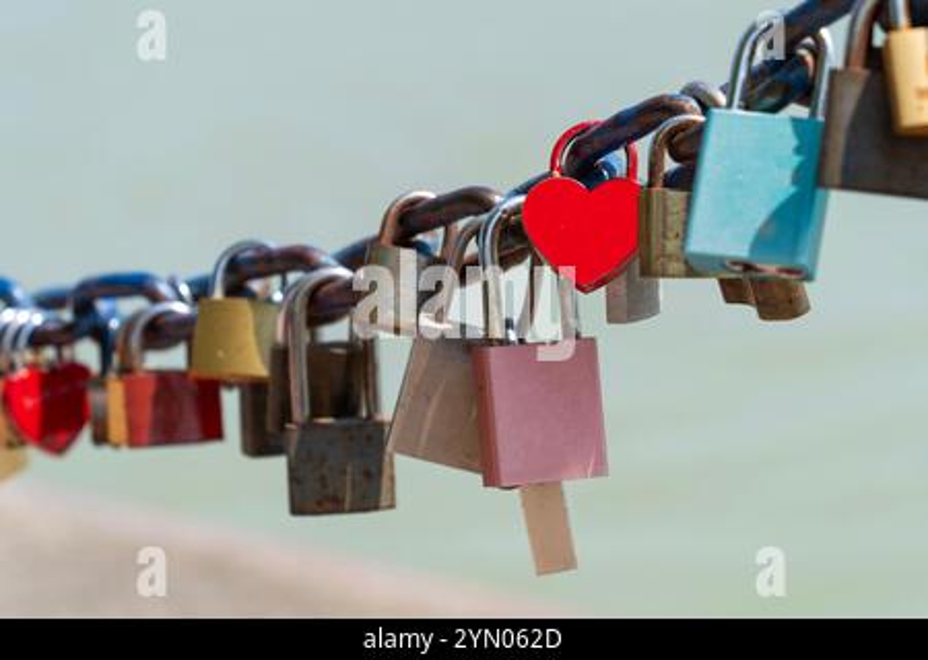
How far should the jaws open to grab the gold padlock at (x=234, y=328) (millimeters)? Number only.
30

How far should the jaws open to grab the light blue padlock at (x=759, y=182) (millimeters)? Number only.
34

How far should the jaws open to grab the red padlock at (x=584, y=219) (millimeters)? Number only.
34

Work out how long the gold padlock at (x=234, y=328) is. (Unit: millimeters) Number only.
52

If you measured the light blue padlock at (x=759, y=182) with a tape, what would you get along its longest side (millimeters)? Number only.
66

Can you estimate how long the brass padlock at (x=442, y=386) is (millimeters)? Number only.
77

